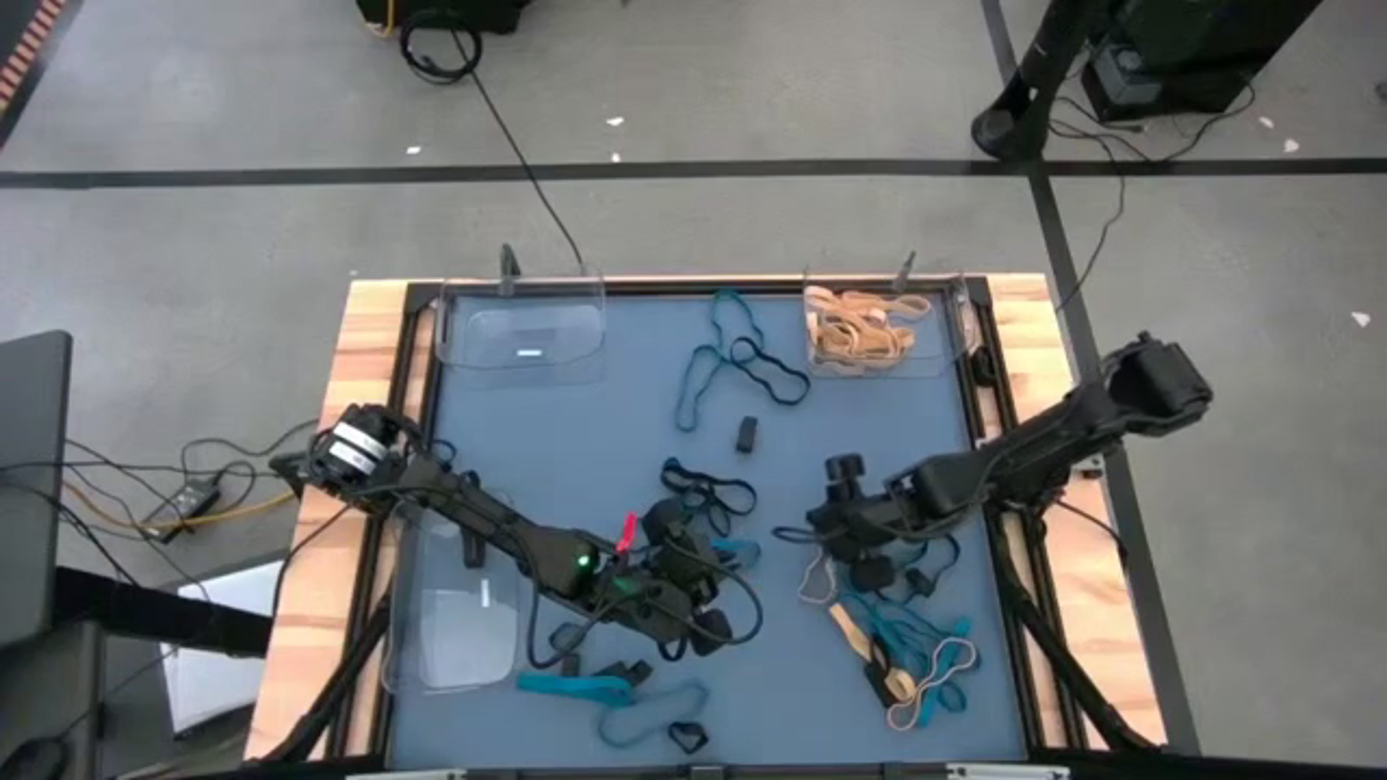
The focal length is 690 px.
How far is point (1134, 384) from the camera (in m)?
0.70
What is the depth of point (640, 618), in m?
0.69
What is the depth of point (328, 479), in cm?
66.1
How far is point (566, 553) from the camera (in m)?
0.73
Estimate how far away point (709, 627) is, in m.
0.79
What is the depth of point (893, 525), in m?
0.82
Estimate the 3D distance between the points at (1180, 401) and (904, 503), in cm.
29.3
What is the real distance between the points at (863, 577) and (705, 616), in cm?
24.3
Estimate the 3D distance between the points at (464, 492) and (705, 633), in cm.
31.9
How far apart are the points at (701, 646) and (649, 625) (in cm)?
13.3
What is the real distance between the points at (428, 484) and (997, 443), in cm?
59.0
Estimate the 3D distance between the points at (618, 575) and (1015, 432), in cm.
45.0
